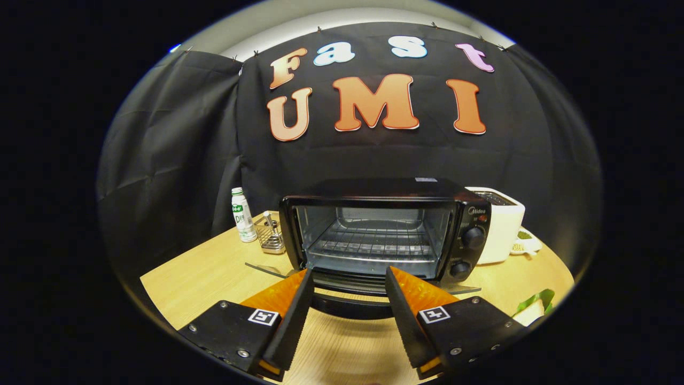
Input: which of the white bottle seen at (243, 215) and pixel (201, 197) does the camera see from farther away
Answer in JSON.
Output: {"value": "pixel (201, 197)"}
Input: What's the distance from my viewpoint to the toaster oven seen at (385, 233)? Use mm. Answer in JSON.
Output: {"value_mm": 399}
Input: Give the range difference of pixel (226, 240) relative to pixel (306, 194). Use mm. Answer in JSON.
Output: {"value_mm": 191}
Input: Quick one: pixel (400, 140) or pixel (294, 165), which is farther out from the camera? Answer in JSON.
Output: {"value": "pixel (294, 165)"}
Input: What's the depth to pixel (470, 269)? Use mm. Answer in JSON.
Output: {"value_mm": 209}
Input: Camera-to-pixel (448, 131) range? Use mm. Answer in JSON.
Output: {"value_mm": 533}
Input: Not the pixel distance, the real one: how far is the toaster oven seen at (385, 233) from the white bottle seen at (243, 215)? Use mm. Answer in JSON.
Output: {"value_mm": 382}
